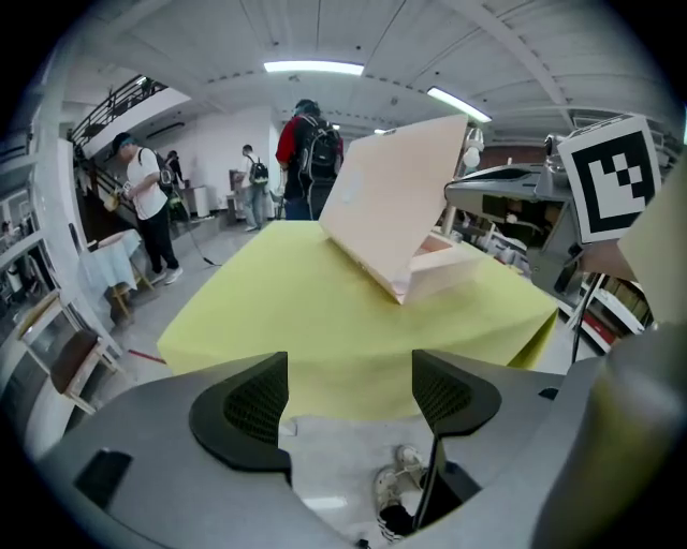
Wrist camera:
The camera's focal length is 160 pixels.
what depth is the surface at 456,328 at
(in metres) Somewhere near 0.200 metres.
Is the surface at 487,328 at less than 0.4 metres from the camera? yes
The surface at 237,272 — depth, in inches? Maybe 10.9 inches.
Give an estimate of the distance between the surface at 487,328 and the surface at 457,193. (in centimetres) About 20.7 centimetres, straight-line.
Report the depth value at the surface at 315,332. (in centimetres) About 18.4 centimetres.
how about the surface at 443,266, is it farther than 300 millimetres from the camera no
